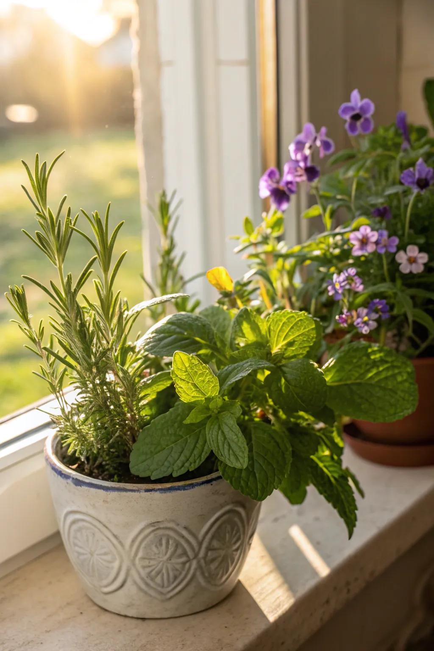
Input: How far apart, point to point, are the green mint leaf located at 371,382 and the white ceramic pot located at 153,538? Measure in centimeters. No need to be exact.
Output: 19
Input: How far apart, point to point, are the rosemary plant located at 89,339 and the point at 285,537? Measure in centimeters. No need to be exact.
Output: 28
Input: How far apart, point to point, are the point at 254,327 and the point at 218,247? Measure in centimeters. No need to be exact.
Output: 29
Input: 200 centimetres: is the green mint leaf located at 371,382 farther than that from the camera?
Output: No.
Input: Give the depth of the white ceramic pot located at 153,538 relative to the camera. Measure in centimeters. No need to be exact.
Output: 67
